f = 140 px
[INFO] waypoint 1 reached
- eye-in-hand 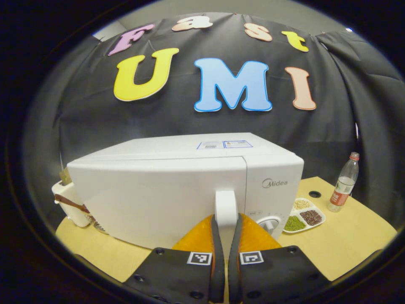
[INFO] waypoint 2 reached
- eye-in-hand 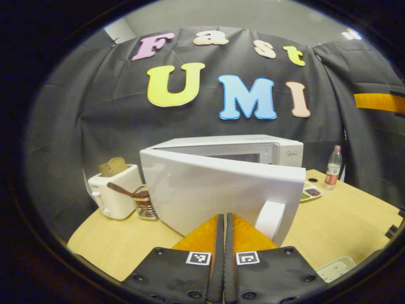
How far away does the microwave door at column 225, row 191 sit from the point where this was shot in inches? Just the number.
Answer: 6.2
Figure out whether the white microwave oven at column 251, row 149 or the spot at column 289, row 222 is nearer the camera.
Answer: spot at column 289, row 222
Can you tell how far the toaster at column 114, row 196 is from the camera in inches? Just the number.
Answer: 13.9
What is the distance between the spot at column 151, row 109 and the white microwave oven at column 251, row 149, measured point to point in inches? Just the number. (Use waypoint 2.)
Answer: 23.8
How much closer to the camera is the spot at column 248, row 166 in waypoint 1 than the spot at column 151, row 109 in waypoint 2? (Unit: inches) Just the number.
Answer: 21.3
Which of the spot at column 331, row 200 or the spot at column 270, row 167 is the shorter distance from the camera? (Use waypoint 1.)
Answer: spot at column 270, row 167
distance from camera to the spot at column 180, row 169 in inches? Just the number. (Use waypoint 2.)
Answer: 8.1
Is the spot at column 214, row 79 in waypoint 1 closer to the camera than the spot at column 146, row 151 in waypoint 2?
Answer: nope
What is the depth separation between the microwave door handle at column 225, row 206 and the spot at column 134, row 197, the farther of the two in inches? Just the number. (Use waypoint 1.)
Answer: 1.4
